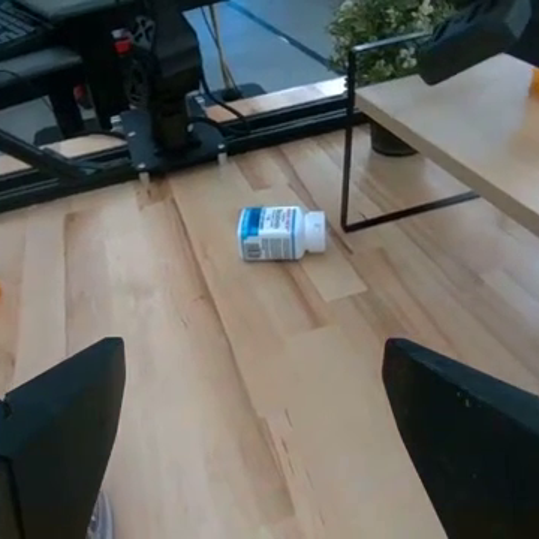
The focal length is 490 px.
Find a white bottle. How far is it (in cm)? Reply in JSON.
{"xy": [282, 232], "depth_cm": 45.9}
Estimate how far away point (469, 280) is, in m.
0.428
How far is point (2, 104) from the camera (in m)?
0.897
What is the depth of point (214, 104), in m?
0.747
